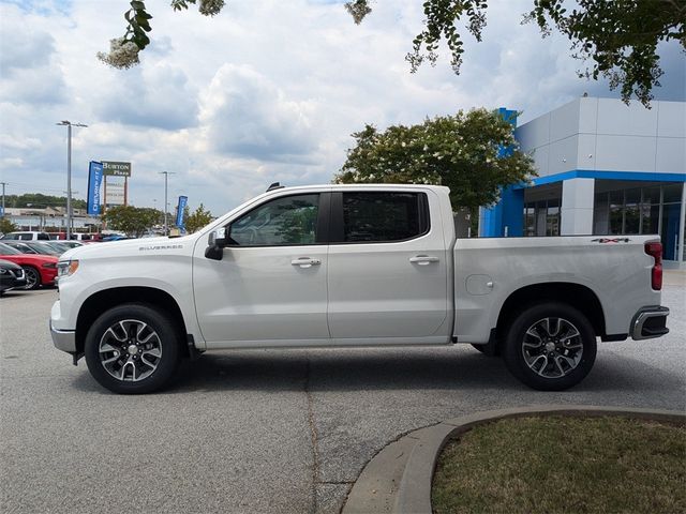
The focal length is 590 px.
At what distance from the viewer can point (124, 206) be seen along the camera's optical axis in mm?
77688

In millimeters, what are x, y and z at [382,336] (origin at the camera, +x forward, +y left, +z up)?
(5770, -386, -787)

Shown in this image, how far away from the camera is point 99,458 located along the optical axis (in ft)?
13.7

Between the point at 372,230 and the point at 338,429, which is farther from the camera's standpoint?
the point at 372,230

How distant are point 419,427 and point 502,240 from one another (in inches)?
82.1

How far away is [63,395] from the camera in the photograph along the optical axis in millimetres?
5766

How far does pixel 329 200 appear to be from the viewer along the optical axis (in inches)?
233

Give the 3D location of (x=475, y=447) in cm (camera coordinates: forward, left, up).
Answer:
(410, -93, -133)

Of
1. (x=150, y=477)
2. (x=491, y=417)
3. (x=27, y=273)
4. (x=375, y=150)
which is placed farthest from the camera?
(x=375, y=150)

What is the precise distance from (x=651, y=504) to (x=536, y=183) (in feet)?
92.2

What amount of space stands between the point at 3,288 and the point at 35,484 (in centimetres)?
1310

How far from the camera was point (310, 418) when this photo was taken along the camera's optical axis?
5.05 m

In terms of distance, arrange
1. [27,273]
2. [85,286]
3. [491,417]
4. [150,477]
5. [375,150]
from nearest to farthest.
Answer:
[150,477] < [491,417] < [85,286] < [27,273] < [375,150]

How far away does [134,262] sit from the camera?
5.70 meters

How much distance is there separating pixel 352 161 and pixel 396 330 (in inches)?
848

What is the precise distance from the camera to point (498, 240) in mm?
5797

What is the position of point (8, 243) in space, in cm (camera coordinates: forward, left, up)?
(2034, 1165, 47)

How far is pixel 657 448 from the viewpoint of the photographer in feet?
13.1

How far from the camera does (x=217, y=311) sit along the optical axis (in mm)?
5684

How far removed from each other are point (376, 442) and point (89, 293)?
314 cm

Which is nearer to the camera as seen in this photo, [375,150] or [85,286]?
[85,286]

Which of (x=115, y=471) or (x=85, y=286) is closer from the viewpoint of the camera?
(x=115, y=471)

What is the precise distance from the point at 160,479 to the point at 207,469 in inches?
12.4
